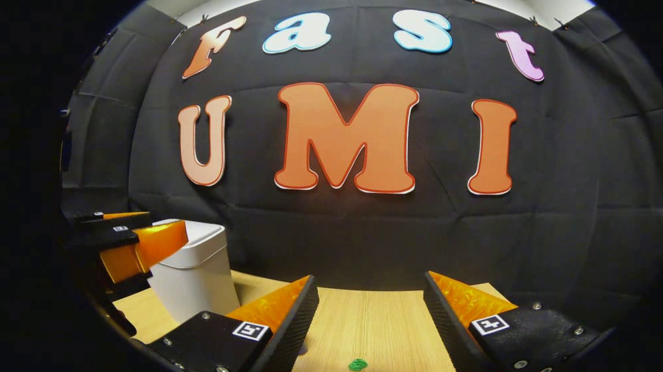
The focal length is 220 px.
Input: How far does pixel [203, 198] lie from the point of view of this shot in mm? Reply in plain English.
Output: Pixel [203, 198] sits about 632 mm away.
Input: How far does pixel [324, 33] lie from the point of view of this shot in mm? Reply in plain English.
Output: Pixel [324, 33] sits about 544 mm away.
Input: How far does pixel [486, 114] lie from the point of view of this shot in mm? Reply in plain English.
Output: Pixel [486, 114] sits about 484 mm away.
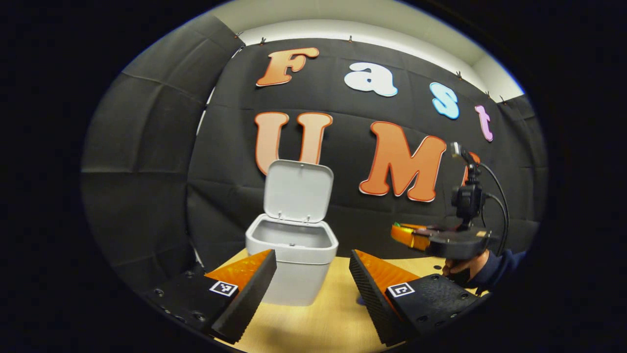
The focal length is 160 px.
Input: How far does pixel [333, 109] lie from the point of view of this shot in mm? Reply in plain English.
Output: Pixel [333, 109] sits about 565 mm away.
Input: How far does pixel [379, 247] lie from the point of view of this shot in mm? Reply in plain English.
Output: Pixel [379, 247] sits about 647 mm away.
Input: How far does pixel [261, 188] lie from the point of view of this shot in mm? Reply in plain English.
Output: Pixel [261, 188] sits about 635 mm away.
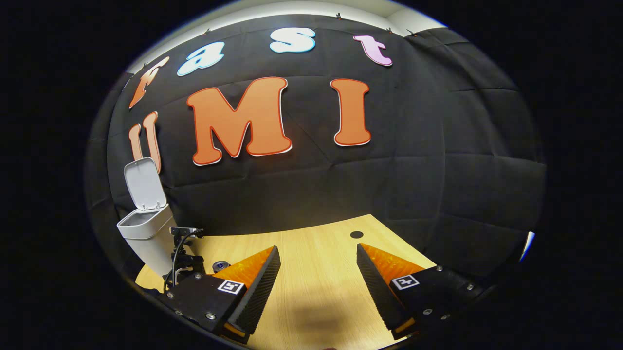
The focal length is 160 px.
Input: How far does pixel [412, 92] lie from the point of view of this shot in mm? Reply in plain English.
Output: Pixel [412, 92] sits about 572 mm away.
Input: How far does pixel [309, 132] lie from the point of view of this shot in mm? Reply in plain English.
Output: Pixel [309, 132] sits about 558 mm away.
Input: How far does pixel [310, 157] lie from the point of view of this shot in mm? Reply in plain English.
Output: Pixel [310, 157] sits about 590 mm away.
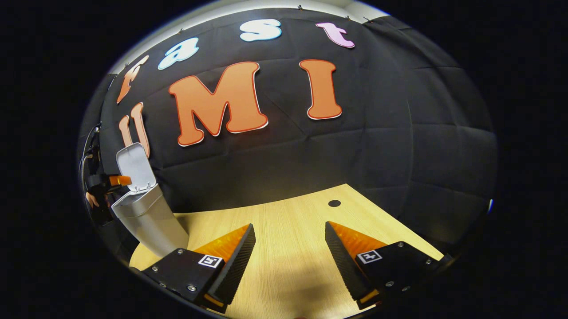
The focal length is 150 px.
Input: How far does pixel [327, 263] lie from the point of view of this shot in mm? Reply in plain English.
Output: Pixel [327, 263] sits about 288 mm away.
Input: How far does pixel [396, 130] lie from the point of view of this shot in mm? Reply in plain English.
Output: Pixel [396, 130] sits about 569 mm away.
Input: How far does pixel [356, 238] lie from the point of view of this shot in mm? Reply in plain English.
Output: Pixel [356, 238] sits about 96 mm away.
